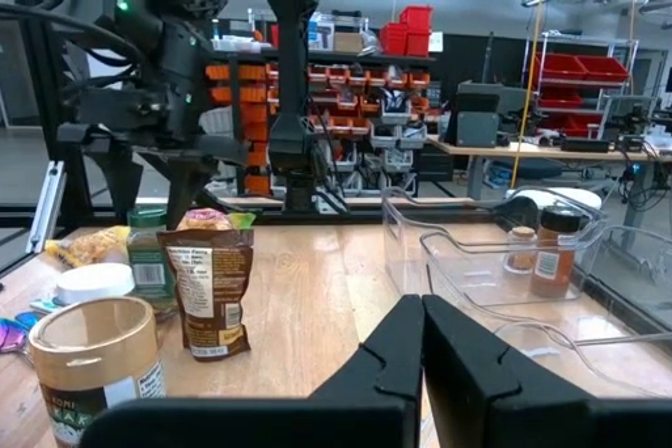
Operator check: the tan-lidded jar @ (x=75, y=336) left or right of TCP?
left
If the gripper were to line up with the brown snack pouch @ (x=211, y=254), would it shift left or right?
left
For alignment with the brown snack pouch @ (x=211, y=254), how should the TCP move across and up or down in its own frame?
14.7 centimetres left; 7.9 centimetres down
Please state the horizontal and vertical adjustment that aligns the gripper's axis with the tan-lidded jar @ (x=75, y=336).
18.4 centimetres left; 8.1 centimetres down
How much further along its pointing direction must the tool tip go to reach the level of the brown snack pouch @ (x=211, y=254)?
22.4 centimetres
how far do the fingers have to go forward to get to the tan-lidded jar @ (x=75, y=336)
10.9 centimetres
